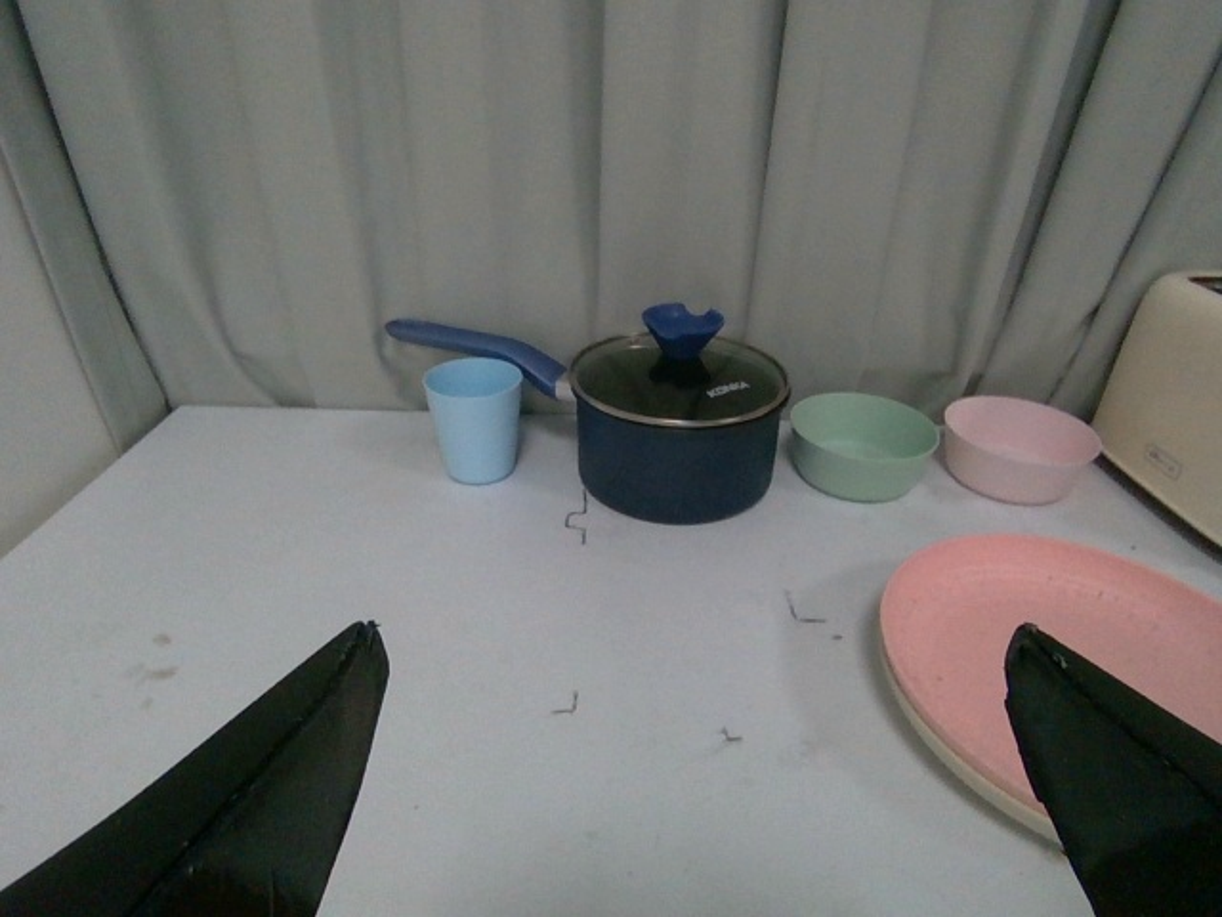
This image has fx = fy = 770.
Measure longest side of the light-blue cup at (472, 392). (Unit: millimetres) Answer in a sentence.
The physical length of the light-blue cup at (472, 392) comes to roughly 104 mm.
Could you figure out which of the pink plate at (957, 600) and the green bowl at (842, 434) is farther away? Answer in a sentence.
Of the pink plate at (957, 600) and the green bowl at (842, 434), the one with the larger depth is the green bowl.
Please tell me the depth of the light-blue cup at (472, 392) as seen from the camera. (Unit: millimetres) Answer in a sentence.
The light-blue cup at (472, 392) appears at a camera distance of 630 mm.
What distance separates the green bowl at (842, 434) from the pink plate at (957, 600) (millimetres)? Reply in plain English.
Straight-line distance, the green bowl at (842, 434) to the pink plate at (957, 600): 235 mm.
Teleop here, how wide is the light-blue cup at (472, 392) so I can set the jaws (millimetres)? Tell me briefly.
The width of the light-blue cup at (472, 392) is 65 mm.
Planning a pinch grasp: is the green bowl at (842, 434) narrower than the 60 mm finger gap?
no
